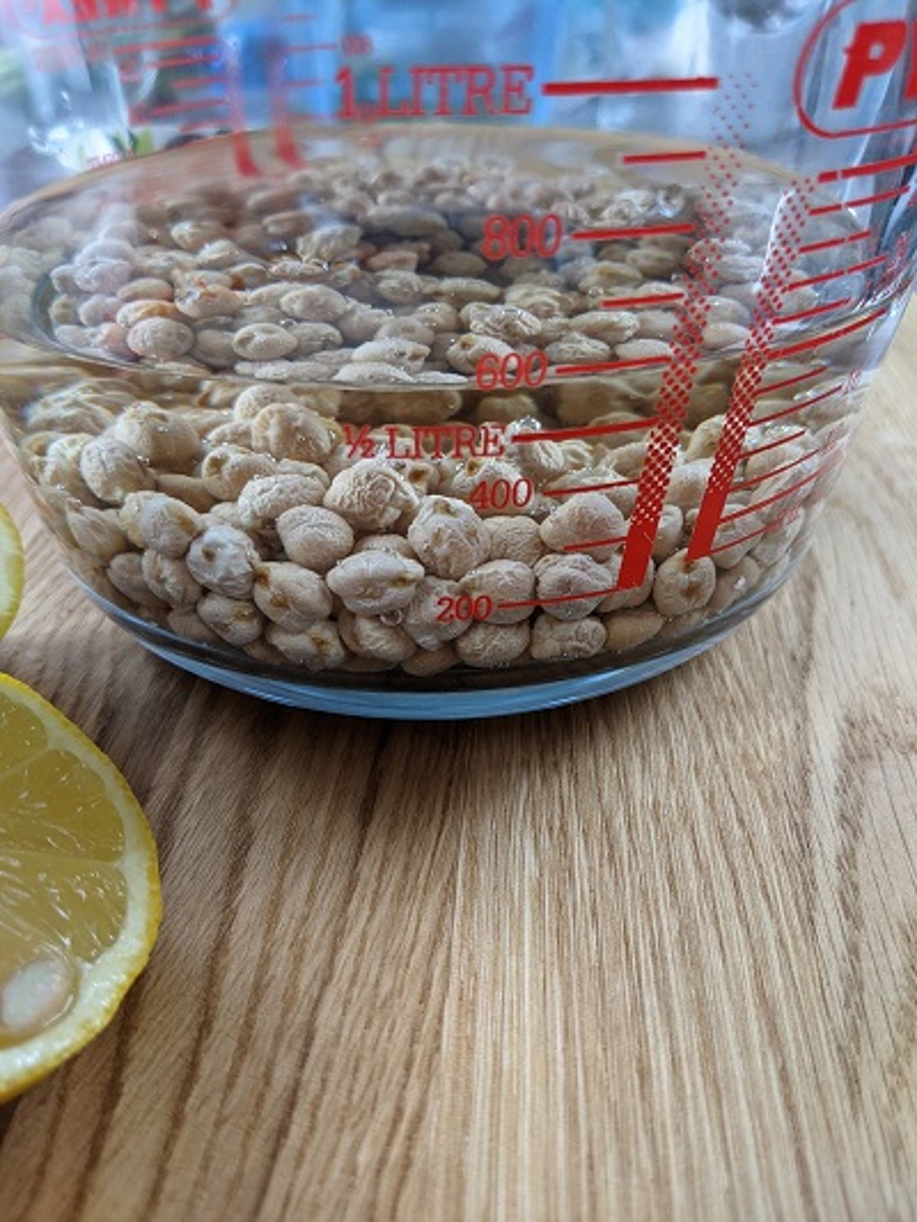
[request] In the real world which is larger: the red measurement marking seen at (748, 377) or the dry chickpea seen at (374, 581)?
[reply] the red measurement marking
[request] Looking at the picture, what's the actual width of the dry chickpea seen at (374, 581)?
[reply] 7 millimeters
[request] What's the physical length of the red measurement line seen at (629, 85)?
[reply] 21 millimeters
